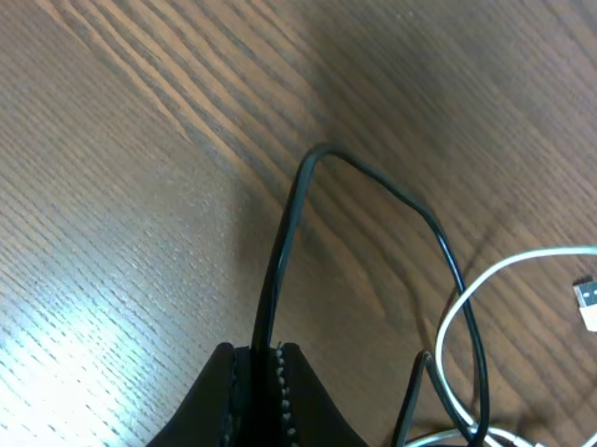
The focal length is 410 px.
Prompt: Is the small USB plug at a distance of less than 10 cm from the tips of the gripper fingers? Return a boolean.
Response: False

